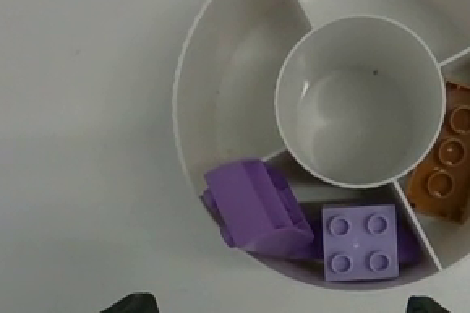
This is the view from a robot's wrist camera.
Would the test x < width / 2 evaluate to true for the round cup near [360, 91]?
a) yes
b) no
b)
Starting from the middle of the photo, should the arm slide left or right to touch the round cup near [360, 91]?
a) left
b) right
b)
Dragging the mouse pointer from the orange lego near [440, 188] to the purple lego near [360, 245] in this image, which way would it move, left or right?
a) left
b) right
a)
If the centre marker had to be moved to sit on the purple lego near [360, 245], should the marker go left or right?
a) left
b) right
b)
